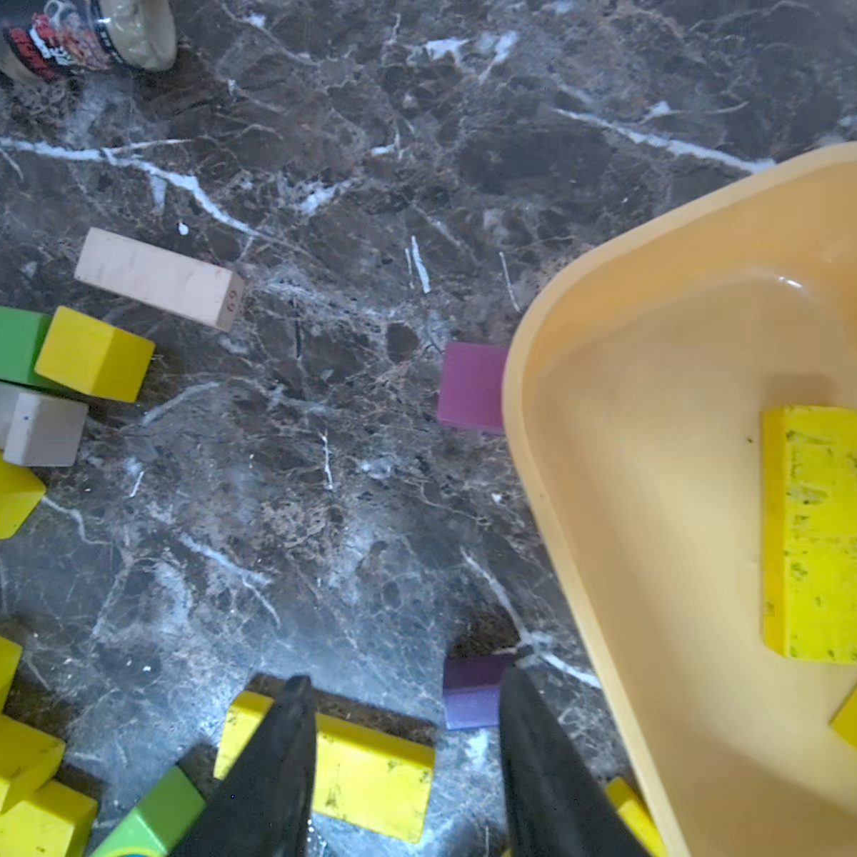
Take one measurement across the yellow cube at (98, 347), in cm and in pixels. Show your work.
Actual size ≈ 2.9 cm
Edges: (81, 391), (108, 324)
Size in pixels = sqrt((108 - 81)^2 + (391 - 324)^2) = 72 px
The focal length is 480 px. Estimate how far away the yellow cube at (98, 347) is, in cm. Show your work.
Depth = focal length * actual size / size in pixels = 480 * 2.9 / 72 = 19.3 cm
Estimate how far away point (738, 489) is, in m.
0.201
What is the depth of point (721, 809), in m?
0.192
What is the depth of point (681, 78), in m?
0.220
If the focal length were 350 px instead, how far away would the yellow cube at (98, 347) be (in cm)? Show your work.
Depth = focal length * actual size / size in pixels = 350 * 2.9 / 72 = 14.1 cm
